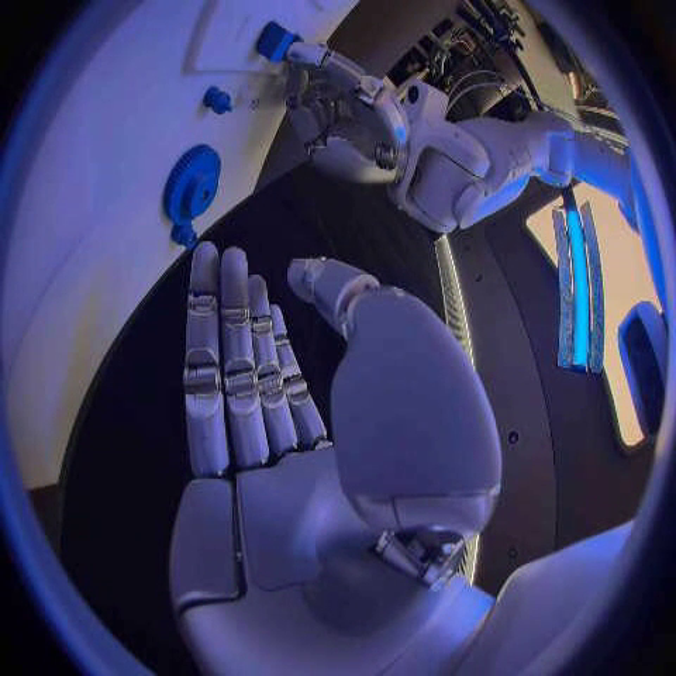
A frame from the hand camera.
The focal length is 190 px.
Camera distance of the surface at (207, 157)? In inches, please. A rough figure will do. 4 inches
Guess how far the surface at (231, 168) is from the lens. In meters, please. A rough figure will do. 0.17 meters
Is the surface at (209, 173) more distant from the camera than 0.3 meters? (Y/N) N
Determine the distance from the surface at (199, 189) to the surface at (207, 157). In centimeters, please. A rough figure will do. 2 centimeters
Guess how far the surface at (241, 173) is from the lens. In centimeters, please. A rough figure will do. 20 centimeters
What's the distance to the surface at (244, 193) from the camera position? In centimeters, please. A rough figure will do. 24 centimeters
